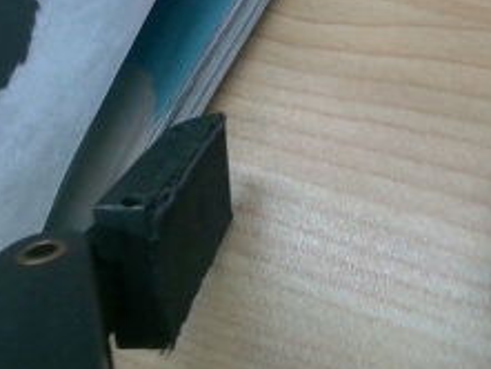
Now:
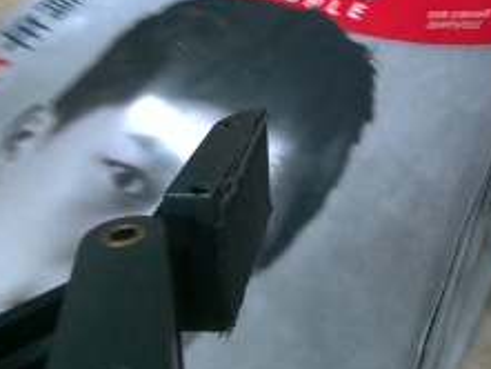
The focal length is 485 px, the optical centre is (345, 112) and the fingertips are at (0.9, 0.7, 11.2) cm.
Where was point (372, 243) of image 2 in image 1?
out of view
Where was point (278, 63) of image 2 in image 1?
out of view
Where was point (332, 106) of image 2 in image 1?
out of view
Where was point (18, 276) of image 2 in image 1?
out of view
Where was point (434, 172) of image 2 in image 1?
[73, 113]
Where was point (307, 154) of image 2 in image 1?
out of view
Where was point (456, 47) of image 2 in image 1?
out of view
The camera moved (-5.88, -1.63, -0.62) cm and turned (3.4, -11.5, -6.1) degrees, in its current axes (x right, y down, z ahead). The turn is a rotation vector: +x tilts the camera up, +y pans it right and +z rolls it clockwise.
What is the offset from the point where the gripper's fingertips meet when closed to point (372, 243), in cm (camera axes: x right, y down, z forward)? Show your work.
In image 1: out of view, so can't triangulate
Depth ≈ 10.1 cm
Right of the camera = (x - centre x) × depth / focal length = (372 - 345) × 10.1 / 485 = 0.6 cm
Down from the camera = (y - centre y) × depth / focal length = (243 - 112) × 10.1 / 485 = 2.7 cm
From the fingertips = (right, down, depth) - fingertips = (0.6, 2.7, 10.1) - (0.9, 0.7, 11.2) = (-0.3, 2.0, -1.1) cm
Is that point where the fingertips would close? maybe
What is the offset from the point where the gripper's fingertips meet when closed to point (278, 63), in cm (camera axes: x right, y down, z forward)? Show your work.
In image 1: out of view, so can't triangulate
Depth ≈ 15.8 cm
Right of the camera = (x - centre x) × depth / focal length = (278 - 345) × 15.8 / 485 = -2.2 cm
Down from the camera = (y - centre y) × depth / focal length = (63 - 112) × 15.8 / 485 = -1.6 cm
From the fingertips = (right, down, depth) - fingertips = (-2.2, -1.6, 15.8) - (0.9, 0.7, 11.2) = (-3.1, -2.3, 4.6) cm
Is that point where the fingertips would close? no
